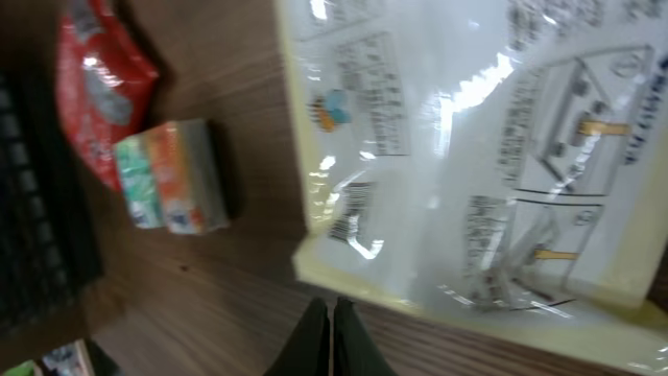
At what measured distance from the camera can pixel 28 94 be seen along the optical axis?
43.6 centimetres

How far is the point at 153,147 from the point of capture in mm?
224

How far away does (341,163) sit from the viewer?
13.0 cm

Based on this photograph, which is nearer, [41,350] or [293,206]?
[293,206]

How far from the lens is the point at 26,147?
437mm

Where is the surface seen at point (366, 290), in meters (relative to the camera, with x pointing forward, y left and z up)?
(0.127, -0.014, -0.039)

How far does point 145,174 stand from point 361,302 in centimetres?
18.1

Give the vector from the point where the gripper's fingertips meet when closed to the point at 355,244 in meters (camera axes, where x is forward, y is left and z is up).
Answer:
(0.035, -0.010, 0.013)

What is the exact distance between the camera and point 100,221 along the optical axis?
0.450 metres

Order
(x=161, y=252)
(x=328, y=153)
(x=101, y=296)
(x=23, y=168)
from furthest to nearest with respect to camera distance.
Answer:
(x=101, y=296), (x=23, y=168), (x=161, y=252), (x=328, y=153)

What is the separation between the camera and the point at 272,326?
23.7cm

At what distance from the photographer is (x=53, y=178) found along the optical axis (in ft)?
1.493

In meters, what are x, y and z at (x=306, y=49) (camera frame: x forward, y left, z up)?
(0.123, 0.009, 0.050)

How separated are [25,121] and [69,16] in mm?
275

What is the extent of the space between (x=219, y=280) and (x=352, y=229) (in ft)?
0.593

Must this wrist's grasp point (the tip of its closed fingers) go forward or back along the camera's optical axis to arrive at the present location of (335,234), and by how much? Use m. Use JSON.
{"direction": "forward", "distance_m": 0.041}

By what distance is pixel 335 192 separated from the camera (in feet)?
0.443

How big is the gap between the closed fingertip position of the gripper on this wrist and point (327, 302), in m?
0.103

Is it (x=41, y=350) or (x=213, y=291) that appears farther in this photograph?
(x=41, y=350)

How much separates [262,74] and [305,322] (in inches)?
5.58

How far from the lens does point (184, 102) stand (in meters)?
0.238

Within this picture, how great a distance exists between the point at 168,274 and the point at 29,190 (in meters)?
0.267

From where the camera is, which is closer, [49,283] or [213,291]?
[213,291]

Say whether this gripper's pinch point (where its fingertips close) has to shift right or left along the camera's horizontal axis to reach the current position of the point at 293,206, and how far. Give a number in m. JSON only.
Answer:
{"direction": "left", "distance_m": 0.021}

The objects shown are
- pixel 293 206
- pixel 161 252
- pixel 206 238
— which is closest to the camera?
pixel 293 206

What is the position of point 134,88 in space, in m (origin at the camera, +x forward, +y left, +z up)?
(0.238, 0.139, 0.070)

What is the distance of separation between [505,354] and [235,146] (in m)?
0.177
